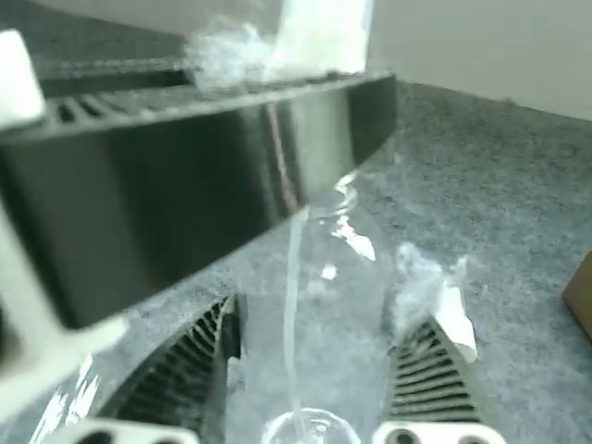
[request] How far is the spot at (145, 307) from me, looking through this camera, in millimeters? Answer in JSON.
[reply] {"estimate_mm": 223}
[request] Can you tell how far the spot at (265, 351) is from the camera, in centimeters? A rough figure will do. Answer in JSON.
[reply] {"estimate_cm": 12}
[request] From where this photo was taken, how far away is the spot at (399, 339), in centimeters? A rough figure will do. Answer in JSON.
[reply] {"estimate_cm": 11}
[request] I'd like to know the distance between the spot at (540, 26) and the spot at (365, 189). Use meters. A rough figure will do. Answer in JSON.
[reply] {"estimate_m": 0.21}
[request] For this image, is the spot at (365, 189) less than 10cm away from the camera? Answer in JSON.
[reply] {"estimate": false}
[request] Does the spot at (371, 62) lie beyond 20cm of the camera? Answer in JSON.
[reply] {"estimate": true}
